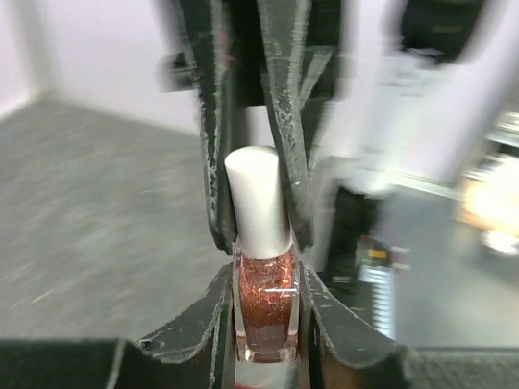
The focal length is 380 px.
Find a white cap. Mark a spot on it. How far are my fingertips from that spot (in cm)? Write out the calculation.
Where the fingertips would meet: pixel (269, 271), depth ≈ 14.9 cm
White cap: pixel (252, 167), depth ≈ 10.1 cm
Forward = object depth − fingertip depth = 10.1 − 14.9 = -4.8 cm
Right of the fingertips ≈ -0.4 cm
Down from the fingertips ≈ -3.4 cm
Distance = √(forward² + right² + down²) = √((-4.8)² + (-0.4)² + (-3.4)²) = 5.9 cm
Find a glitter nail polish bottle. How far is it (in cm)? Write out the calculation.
Position in the image: (266, 276)
Opposite edges: (257, 146), (270, 361)
Size in pixels = √((270 − 257)² + (361 − 146)²) = 215 px
Physical size ≈ 6.7 cm
Depth = focal length × physical size ÷ size in pixels = 380 × 6.7 ÷ 215 = 11.8 cm
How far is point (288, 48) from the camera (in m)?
0.103
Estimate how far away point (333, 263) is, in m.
0.626
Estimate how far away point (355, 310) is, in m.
0.579
